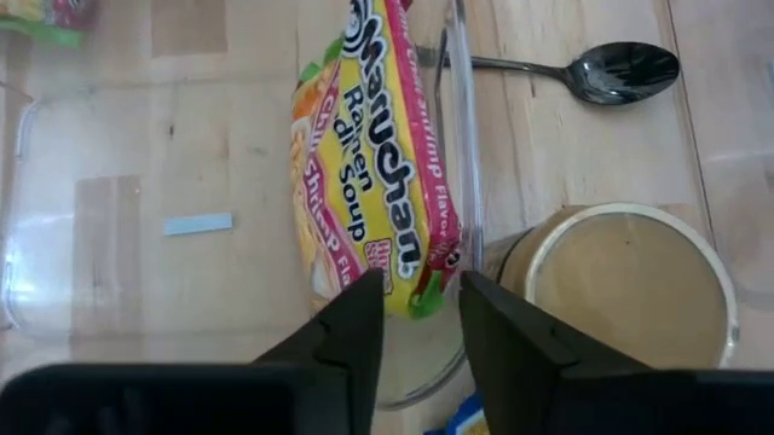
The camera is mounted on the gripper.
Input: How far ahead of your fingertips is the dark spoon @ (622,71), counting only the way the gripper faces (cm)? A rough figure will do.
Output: It's 13 centimeters.
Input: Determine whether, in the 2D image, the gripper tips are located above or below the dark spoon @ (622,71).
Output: In the 2D image, the gripper tips are below the dark spoon @ (622,71).
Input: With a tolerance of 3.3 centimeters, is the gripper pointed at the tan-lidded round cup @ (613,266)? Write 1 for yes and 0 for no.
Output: 0
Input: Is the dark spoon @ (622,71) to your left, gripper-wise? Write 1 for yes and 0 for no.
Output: 0
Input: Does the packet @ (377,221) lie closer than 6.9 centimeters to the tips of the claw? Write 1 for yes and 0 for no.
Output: 1
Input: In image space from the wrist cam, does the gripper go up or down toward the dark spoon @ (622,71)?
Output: Up, in its own frame.
